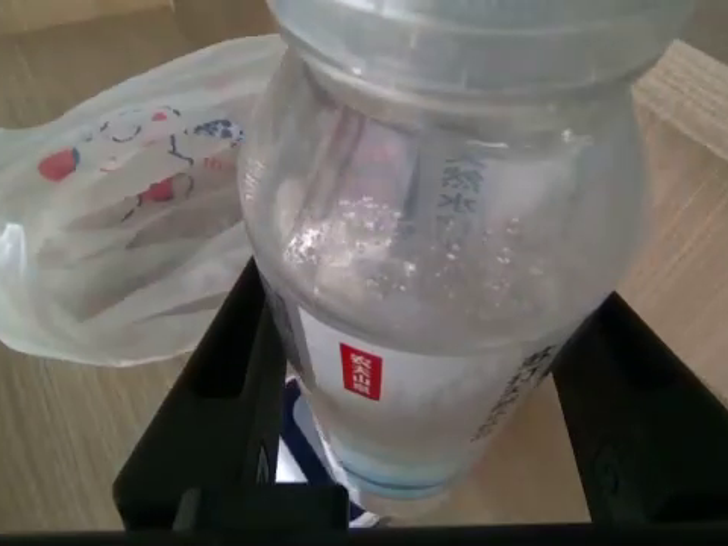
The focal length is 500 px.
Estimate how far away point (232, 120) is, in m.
0.405
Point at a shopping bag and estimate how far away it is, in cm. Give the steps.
Location: (78, 228)
Edges: (73, 108), (154, 359)
Apparent size = √((154 - 73)² + (359 - 108)²) = 264 px
Actual size ≈ 18.6 cm
Depth = focal length · actual size / apparent size = 500 · 18.6 / 264 = 35.2 cm
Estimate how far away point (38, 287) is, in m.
0.314
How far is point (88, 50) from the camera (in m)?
0.590
